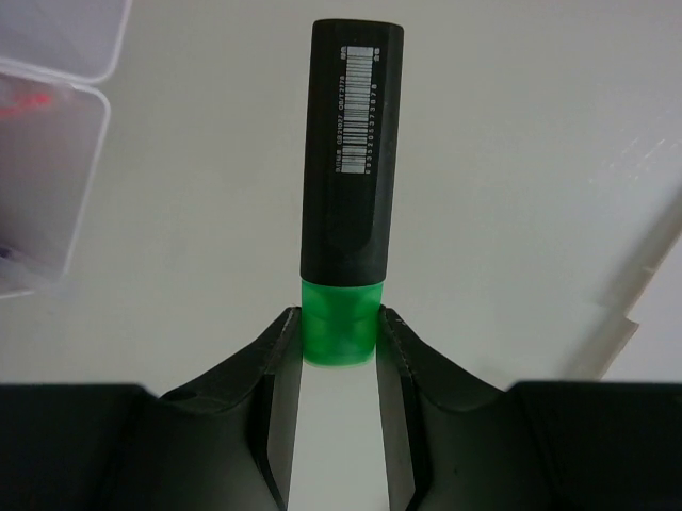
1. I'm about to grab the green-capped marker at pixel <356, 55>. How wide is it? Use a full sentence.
A grasp on the green-capped marker at pixel <356, 55> requires a jaw opening of about 2.6 cm.
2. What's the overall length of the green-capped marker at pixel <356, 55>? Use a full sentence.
The span of the green-capped marker at pixel <356, 55> along its longest direction is 9.9 cm.
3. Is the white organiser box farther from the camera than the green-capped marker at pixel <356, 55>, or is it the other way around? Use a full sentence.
Between the white organiser box and the green-capped marker at pixel <356, 55>, the object deeper in the scene is the white organiser box.
